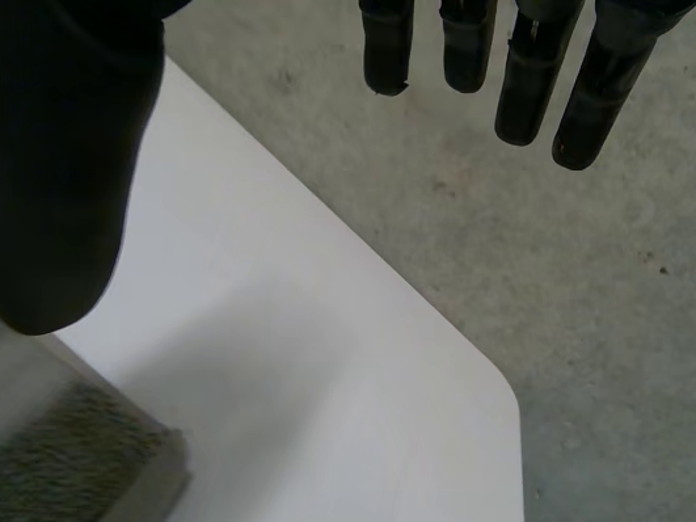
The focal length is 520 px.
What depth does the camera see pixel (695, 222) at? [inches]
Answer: Pixel (695, 222) sits about 21.1 inches away.
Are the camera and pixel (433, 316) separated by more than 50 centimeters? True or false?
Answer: true
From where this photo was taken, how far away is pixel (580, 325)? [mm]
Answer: Around 608 millimeters.
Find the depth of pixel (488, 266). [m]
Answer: It's about 0.623 meters away.
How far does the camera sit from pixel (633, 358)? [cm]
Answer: Close to 60.0 centimeters.
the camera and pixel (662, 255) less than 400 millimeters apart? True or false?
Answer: false
